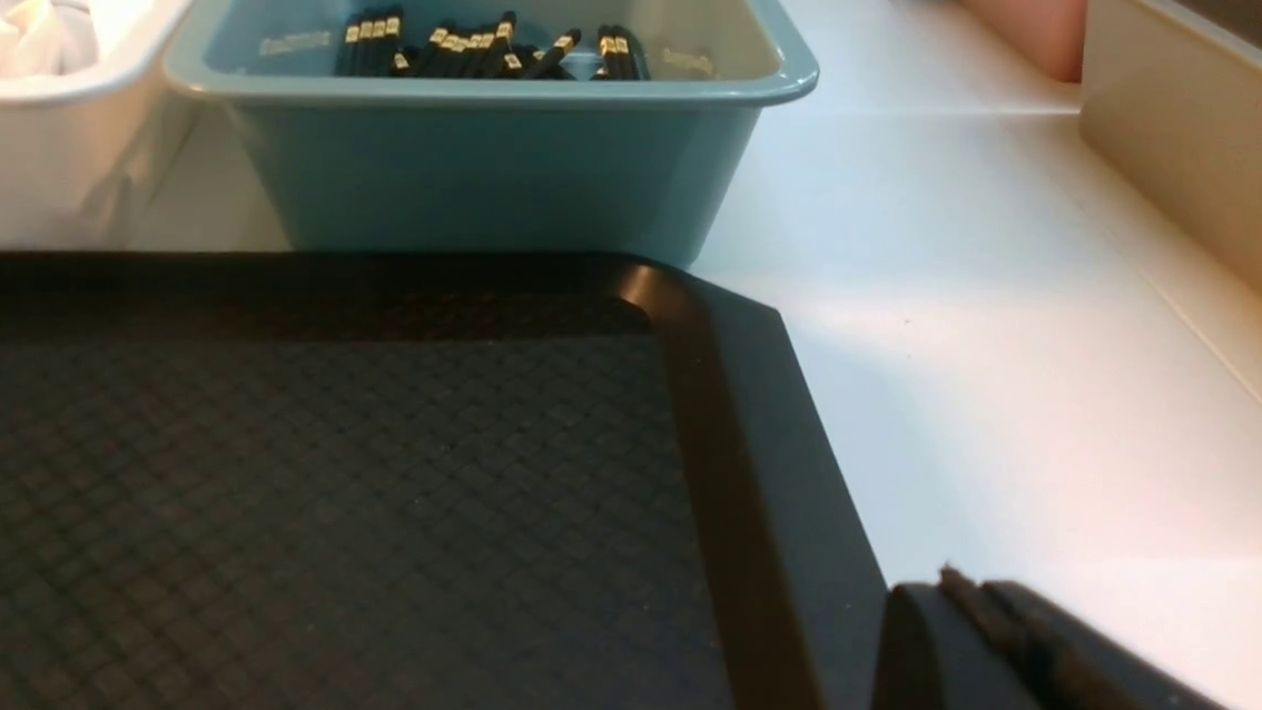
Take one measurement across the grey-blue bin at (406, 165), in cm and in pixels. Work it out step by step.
Physical size ≈ 18.0 cm
Edge pixels: (230, 120), (756, 120)
Apparent size = 756 - 230 = 526 px
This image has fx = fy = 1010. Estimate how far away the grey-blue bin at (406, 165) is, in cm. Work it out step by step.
Depth = focal length * physical size / apparent size = 1010 * 18.0 / 526 = 34.6 cm
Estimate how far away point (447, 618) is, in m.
0.272
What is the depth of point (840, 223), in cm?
44.7
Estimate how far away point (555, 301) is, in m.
0.386
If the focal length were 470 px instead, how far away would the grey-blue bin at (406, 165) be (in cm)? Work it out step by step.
Depth = focal length * physical size / apparent size = 470 * 18.0 / 526 = 16.1 cm
